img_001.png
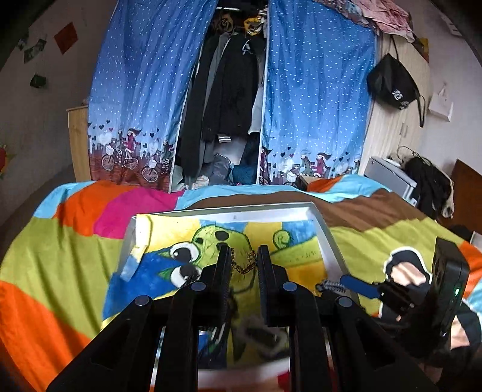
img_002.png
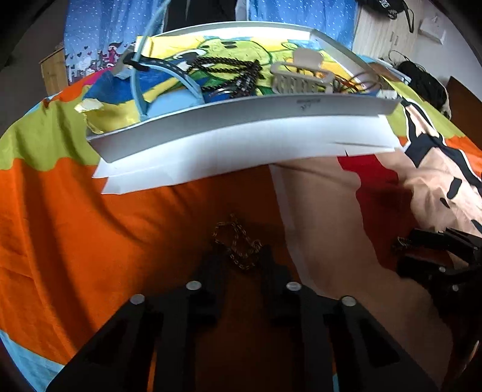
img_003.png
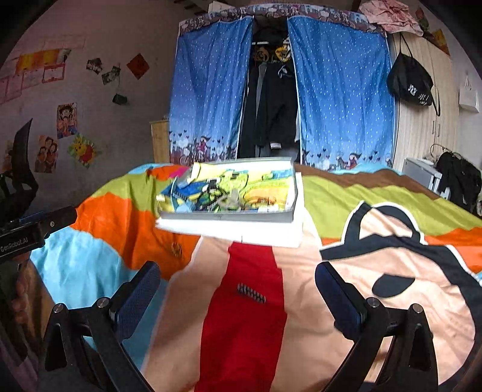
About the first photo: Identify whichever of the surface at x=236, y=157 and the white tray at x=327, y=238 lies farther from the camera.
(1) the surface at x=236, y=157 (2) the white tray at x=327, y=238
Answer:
(1)
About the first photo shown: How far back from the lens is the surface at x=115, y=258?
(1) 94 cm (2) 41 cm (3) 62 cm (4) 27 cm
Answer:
(4)
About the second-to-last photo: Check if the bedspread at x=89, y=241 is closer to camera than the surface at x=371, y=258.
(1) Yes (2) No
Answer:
(1)
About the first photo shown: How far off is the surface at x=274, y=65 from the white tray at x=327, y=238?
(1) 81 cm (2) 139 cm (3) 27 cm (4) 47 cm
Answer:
(1)
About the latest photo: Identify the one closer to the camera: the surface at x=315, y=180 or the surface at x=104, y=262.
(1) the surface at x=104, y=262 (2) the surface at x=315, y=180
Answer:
(1)
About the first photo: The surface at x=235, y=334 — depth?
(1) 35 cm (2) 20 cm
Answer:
(2)
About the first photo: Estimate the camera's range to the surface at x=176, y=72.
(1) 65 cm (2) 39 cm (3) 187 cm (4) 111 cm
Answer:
(1)
